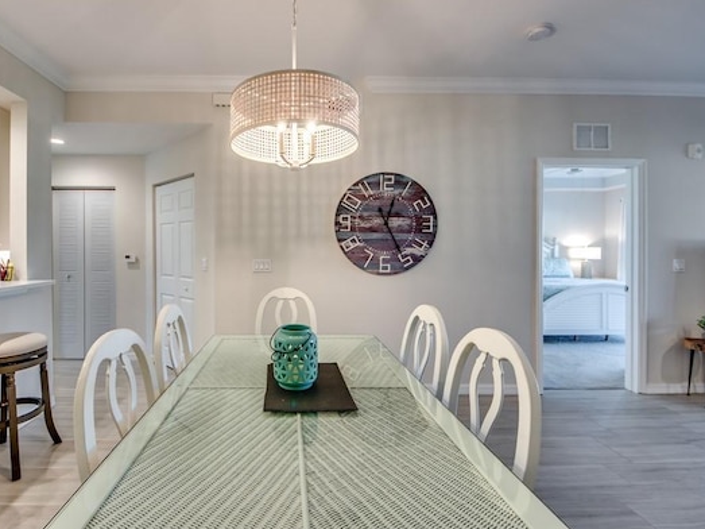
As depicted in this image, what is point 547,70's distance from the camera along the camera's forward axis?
314cm

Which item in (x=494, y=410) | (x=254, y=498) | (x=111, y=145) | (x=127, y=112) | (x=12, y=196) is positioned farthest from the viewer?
(x=111, y=145)

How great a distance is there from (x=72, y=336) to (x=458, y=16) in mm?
4773

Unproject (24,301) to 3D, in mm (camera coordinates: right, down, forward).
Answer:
(-2244, 253, 2505)

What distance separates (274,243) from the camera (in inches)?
125

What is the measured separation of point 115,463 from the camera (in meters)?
0.85

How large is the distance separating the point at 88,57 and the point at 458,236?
3134mm

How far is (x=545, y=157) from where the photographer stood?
3.37 meters

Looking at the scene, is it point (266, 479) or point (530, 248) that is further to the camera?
point (530, 248)

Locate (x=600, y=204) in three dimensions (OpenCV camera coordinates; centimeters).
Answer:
(415, -101, 678)

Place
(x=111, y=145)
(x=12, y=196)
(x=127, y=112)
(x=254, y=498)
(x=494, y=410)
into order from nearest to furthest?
(x=254, y=498) → (x=494, y=410) → (x=12, y=196) → (x=127, y=112) → (x=111, y=145)

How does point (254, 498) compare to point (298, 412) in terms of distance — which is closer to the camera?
point (254, 498)

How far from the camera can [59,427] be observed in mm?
2520

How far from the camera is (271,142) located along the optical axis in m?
1.69

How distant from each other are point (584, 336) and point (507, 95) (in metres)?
3.87

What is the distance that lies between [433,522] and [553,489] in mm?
1771

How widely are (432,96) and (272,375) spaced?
108 inches

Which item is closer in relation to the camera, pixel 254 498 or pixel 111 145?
pixel 254 498

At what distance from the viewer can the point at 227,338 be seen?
2.14 metres

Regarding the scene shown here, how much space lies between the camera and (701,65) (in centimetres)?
313

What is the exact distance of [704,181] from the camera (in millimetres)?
3573

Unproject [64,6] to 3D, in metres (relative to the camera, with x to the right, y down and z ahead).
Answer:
(-1.66, -1.49, 2.13)

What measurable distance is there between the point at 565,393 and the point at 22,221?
14.9 ft
